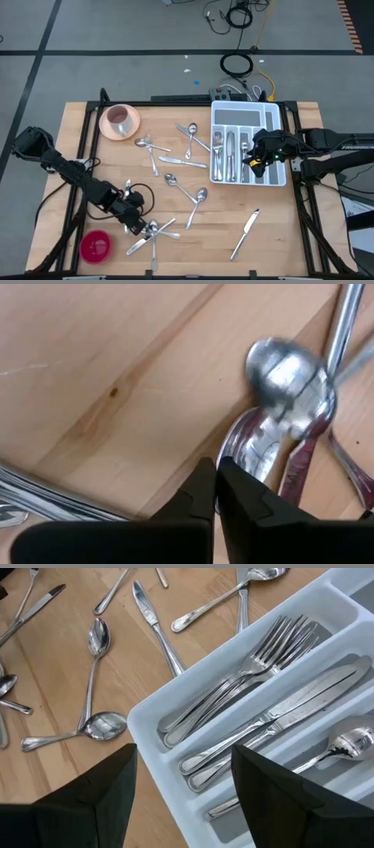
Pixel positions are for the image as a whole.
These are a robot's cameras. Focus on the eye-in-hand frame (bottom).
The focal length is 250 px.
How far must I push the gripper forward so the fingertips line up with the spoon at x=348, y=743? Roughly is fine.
Roughly 11 cm ahead of the tips.
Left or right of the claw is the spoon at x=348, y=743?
Looks like right.
